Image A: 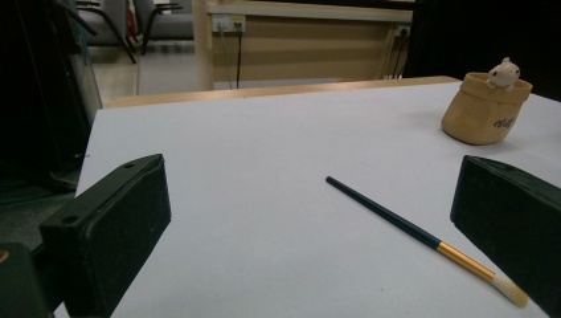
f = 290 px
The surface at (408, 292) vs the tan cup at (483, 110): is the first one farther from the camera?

no

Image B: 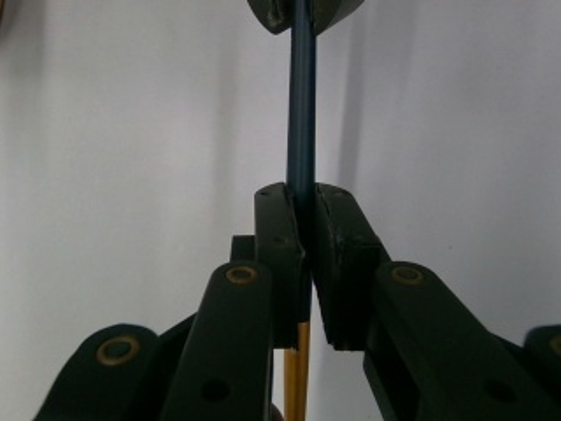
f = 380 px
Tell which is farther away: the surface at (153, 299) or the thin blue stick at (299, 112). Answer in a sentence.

Comparing the thin blue stick at (299, 112) and the surface at (153, 299), the more distant object is the surface at (153, 299).

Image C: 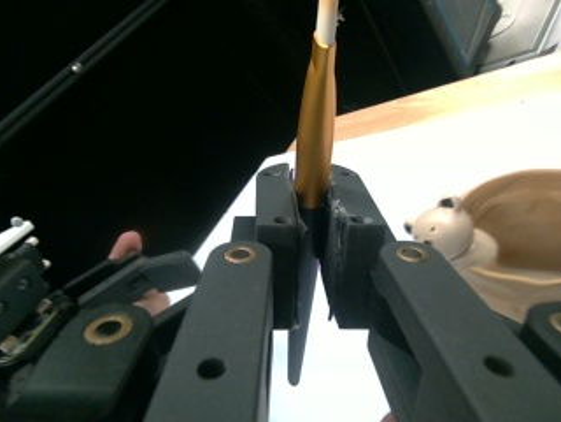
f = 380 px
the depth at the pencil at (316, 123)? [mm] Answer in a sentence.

Looking through the camera, the pencil at (316, 123) is about 92 millimetres away.

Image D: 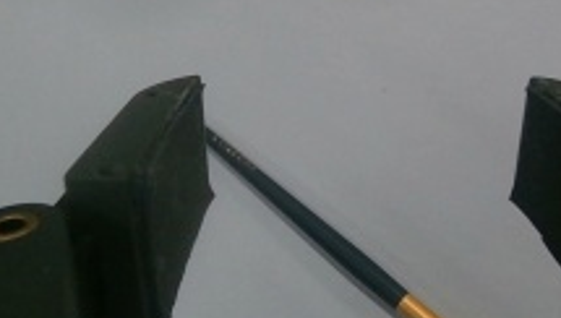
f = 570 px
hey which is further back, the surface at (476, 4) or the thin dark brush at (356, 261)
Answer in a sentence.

From the camera's viewpoint, the farther of the surface at (476, 4) and the thin dark brush at (356, 261) is the surface at (476, 4).

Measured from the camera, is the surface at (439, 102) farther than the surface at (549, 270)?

yes

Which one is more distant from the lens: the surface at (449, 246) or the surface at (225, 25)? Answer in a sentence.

Comparing the surface at (449, 246) with the surface at (225, 25), the object at greater depth is the surface at (225, 25).

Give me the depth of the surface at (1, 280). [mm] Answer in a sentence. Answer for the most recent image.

The distance from the camera to the surface at (1, 280) is 66 millimetres.

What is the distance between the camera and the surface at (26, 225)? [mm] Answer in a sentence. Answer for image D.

The surface at (26, 225) has a depth from the camera of 75 millimetres.

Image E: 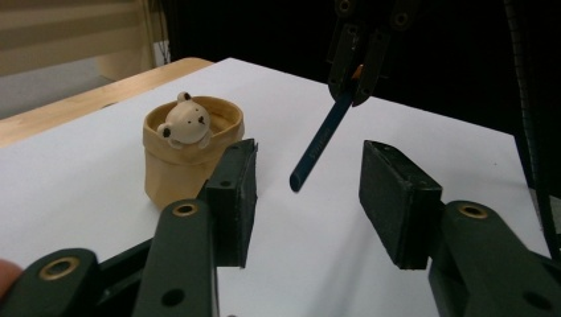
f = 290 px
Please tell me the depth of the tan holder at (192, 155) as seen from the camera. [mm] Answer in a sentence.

The distance between the lens and the tan holder at (192, 155) is 197 millimetres.

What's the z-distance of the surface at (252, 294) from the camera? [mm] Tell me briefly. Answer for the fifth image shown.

The surface at (252, 294) sits 192 millimetres from the camera.

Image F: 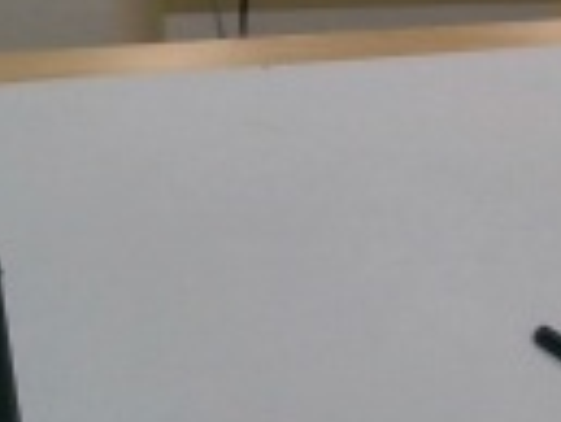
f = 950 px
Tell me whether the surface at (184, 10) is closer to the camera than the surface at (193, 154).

no

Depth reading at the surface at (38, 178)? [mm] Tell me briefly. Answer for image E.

The surface at (38, 178) is at a depth of 258 millimetres.

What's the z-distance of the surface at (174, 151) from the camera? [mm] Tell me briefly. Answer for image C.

The surface at (174, 151) is at a depth of 1207 millimetres.

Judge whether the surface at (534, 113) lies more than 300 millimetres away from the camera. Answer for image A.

yes

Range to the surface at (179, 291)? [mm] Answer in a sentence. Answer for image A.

The estimated depth of the surface at (179, 291) from the camera is 167 millimetres.

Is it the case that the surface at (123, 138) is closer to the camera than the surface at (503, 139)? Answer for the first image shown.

yes

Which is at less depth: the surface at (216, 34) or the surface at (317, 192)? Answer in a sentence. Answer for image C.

Of the two, the surface at (216, 34) and the surface at (317, 192), the one nearest the camera is the surface at (317, 192).

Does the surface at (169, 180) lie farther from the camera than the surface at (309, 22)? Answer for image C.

no

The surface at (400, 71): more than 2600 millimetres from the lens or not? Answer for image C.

no

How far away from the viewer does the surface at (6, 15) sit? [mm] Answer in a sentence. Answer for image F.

From where the picture was taken, the surface at (6, 15) is about 2623 millimetres away.

